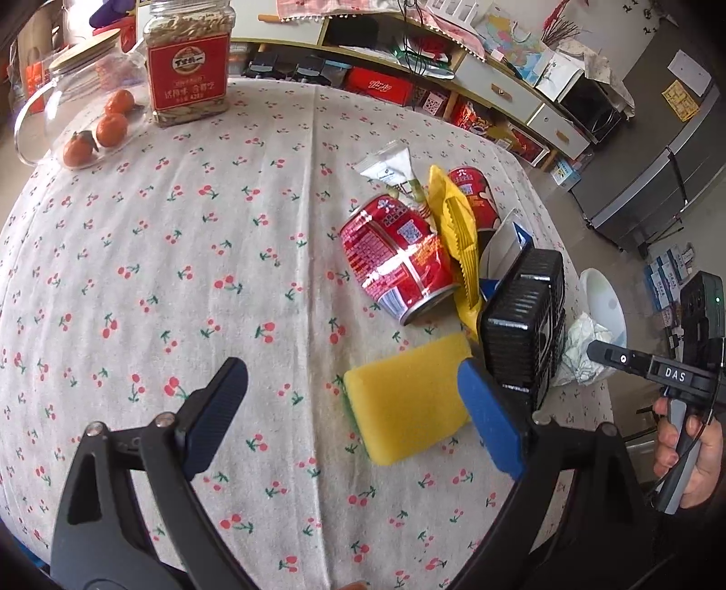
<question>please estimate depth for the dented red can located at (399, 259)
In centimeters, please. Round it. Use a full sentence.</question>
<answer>The dented red can located at (399, 259) is at a depth of 18 centimetres.</answer>
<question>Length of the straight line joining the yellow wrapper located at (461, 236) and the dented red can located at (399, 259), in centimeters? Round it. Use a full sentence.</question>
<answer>A straight line from the yellow wrapper located at (461, 236) to the dented red can located at (399, 259) would be 4 centimetres long.</answer>
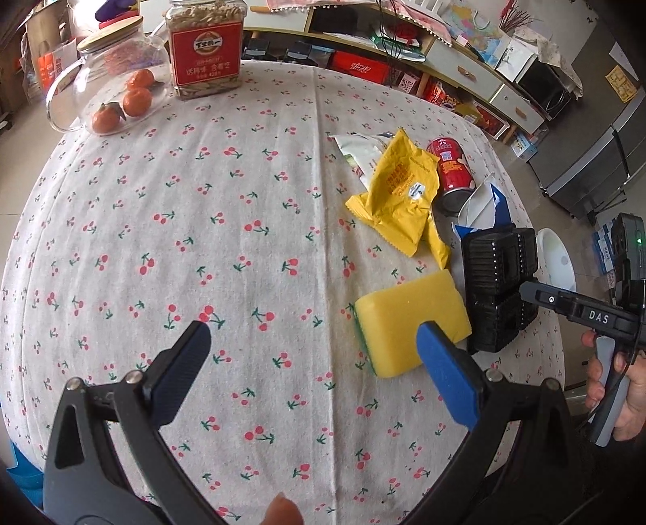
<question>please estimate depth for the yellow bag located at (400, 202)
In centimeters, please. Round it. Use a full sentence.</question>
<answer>The yellow bag located at (400, 202) is at a depth of 22 centimetres.</answer>
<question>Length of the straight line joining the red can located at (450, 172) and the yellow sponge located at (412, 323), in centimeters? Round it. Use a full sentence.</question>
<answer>A straight line from the red can located at (450, 172) to the yellow sponge located at (412, 323) would be 17 centimetres long.</answer>
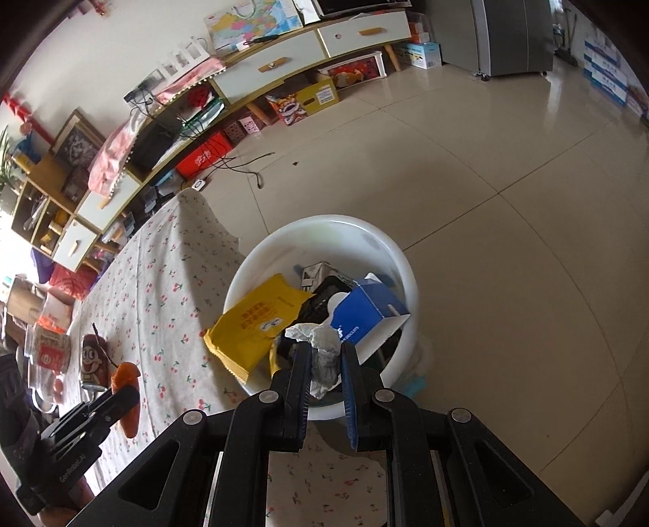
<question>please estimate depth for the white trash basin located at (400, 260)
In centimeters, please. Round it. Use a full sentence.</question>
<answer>The white trash basin located at (400, 260) is at a depth of 19 centimetres.</answer>
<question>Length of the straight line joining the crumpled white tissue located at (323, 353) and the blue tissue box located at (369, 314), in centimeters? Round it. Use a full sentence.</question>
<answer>A straight line from the crumpled white tissue located at (323, 353) to the blue tissue box located at (369, 314) would be 8 centimetres long.</answer>
